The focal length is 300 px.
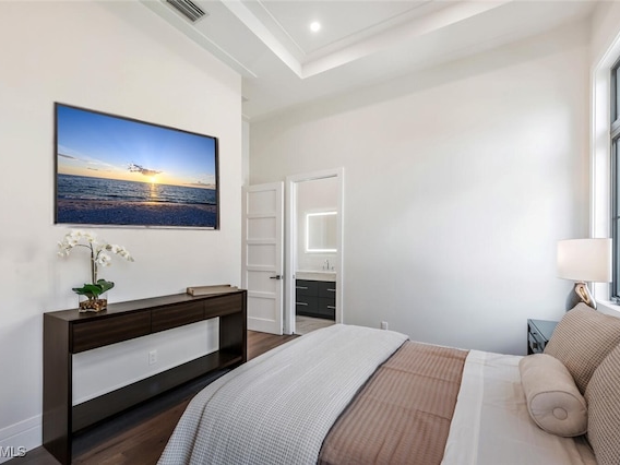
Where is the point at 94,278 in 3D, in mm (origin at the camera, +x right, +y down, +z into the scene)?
(-1500, 322, 2066)

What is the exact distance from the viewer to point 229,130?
332 centimetres

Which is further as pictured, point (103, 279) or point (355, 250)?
point (355, 250)

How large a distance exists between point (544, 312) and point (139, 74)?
413cm

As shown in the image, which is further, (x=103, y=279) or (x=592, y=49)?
(x=592, y=49)

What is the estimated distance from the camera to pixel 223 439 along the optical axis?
3.82 feet

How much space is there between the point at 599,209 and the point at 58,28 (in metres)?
4.32

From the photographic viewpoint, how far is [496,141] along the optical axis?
306 cm

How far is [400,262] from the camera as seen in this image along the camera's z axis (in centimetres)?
350

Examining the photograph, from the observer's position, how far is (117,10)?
2.34m

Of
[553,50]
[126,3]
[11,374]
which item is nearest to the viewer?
[11,374]

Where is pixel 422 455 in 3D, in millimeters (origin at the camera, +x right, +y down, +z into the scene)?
(364, 722, 998)

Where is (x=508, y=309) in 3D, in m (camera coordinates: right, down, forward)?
(1.89, 0.73, 2.97)

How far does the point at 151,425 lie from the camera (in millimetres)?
2102

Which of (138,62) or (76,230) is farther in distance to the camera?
(138,62)

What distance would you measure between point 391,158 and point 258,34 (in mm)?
1906

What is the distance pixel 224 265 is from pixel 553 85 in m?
3.58

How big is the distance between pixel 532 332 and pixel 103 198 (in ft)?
11.5

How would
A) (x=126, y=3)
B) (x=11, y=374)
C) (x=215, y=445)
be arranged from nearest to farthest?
(x=215, y=445) → (x=11, y=374) → (x=126, y=3)

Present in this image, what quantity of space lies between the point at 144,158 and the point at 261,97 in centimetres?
200

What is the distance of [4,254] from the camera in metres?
1.79

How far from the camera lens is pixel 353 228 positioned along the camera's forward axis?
12.5ft

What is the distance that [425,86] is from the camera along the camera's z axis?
344 centimetres
